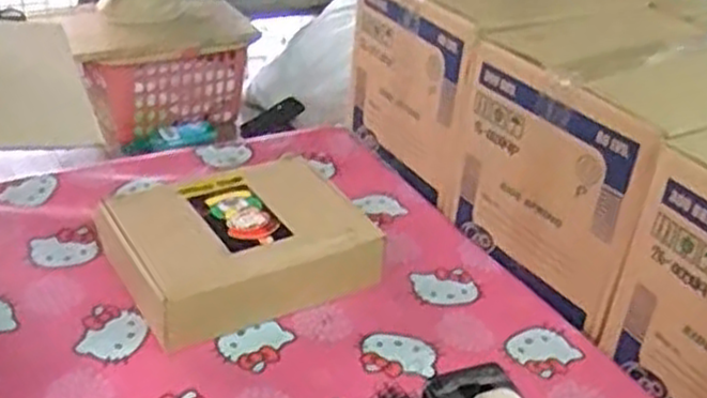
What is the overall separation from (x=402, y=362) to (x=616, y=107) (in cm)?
34.0

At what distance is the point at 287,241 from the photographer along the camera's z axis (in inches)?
35.70

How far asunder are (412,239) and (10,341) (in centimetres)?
48.9

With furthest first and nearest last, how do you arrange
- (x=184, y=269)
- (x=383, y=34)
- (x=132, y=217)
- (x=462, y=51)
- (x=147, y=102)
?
(x=147, y=102) > (x=383, y=34) > (x=462, y=51) > (x=132, y=217) > (x=184, y=269)

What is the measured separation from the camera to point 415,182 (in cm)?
117.2

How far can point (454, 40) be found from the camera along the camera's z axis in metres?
1.026

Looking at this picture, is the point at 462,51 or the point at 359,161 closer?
the point at 462,51

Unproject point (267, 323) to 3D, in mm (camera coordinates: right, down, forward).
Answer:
(-94, 137, 890)

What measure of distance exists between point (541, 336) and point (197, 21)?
4.155 ft

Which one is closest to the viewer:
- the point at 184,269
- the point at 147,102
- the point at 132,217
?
the point at 184,269

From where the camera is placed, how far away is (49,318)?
864 millimetres

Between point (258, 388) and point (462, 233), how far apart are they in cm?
38.1

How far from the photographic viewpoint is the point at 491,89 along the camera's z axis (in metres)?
0.971

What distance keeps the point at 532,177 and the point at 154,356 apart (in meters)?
0.467

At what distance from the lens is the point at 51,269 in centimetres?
94.4

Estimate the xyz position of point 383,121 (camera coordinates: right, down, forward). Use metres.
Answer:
(0.044, -0.113, 1.193)

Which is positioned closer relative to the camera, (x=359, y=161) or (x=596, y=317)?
(x=596, y=317)

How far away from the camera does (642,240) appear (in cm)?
80.7

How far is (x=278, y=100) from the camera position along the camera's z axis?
205.4 cm

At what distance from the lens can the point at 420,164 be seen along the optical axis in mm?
1155

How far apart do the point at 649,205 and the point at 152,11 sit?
1.381 m

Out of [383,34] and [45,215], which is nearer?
[45,215]

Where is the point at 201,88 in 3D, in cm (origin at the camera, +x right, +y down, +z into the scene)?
(-35.7, -26.0, 191.8)
